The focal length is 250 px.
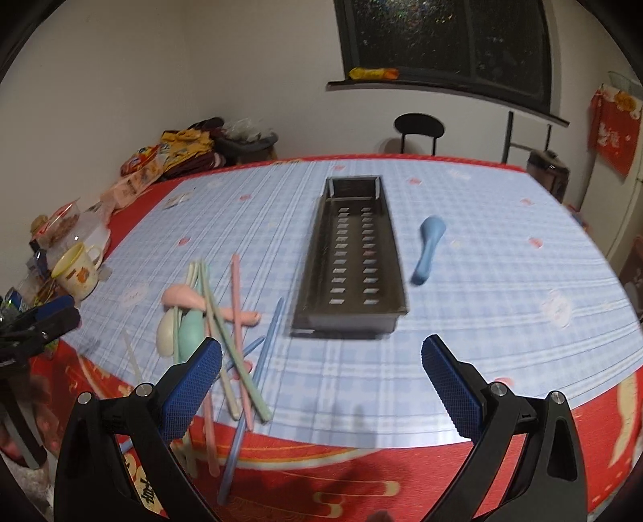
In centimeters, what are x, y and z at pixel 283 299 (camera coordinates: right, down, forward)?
(-4.1, 3.7, 27.6)

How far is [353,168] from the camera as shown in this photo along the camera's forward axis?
0.539m

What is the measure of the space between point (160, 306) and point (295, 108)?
4.075ft

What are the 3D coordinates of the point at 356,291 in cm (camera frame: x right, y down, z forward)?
(4.0, 2.7, 27.4)

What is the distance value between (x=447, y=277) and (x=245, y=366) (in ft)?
0.809

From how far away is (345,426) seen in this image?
170mm

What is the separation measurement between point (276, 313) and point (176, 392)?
0.196 metres

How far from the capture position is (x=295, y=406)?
0.188 m

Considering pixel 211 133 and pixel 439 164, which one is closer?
pixel 439 164

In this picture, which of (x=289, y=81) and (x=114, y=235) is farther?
(x=289, y=81)

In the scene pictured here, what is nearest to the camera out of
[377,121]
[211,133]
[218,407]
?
[218,407]

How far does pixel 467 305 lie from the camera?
0.237m

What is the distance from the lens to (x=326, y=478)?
138 mm

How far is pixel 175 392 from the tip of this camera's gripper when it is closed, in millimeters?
81

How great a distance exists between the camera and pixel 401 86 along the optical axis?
975 millimetres

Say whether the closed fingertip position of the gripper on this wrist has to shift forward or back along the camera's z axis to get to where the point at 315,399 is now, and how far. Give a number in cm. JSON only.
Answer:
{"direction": "forward", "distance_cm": 6.2}

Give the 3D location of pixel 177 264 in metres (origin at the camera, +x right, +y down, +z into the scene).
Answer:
(-0.231, -0.004, 0.355)

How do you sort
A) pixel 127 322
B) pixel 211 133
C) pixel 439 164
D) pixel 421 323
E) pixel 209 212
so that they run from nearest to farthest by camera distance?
pixel 421 323 → pixel 127 322 → pixel 209 212 → pixel 439 164 → pixel 211 133

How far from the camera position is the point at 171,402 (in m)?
0.062

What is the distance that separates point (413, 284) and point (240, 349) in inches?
7.88

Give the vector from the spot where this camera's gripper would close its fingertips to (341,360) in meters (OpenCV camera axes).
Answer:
(0.019, 0.050, 0.087)

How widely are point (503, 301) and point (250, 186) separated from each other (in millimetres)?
530

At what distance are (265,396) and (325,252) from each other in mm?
196

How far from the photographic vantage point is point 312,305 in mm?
245

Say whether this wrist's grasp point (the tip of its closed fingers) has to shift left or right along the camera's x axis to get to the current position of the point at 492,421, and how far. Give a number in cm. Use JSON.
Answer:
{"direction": "right", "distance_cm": 4.9}

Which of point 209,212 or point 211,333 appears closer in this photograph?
point 211,333

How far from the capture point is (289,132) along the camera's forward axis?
123.1cm
